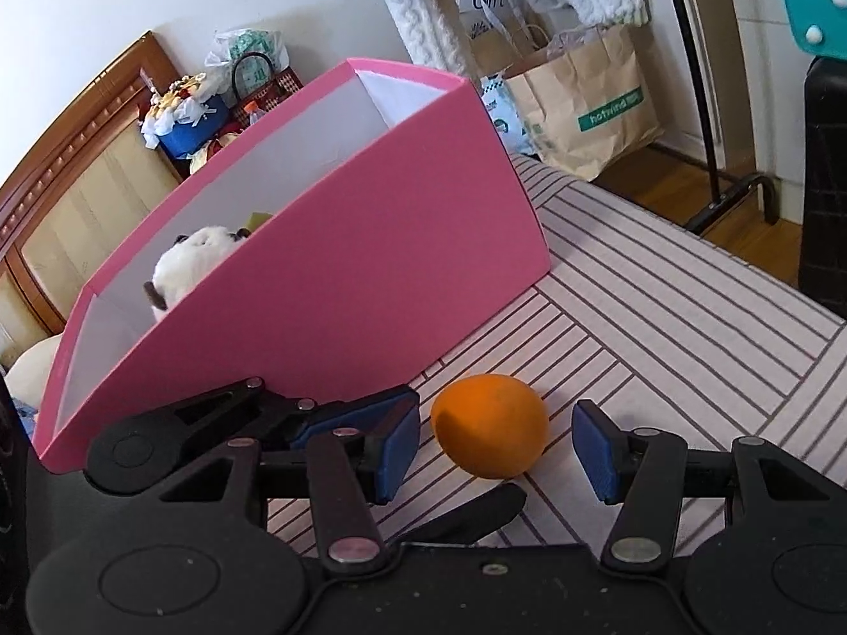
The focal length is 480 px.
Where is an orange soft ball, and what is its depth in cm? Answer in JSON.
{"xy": [488, 420], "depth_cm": 15.4}
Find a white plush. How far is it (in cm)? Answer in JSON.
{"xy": [196, 253], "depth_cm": 23.4}
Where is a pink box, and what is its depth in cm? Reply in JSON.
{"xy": [403, 230], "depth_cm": 19.3}
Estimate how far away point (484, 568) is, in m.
0.055
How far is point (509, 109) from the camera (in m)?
1.201
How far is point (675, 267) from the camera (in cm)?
21.9
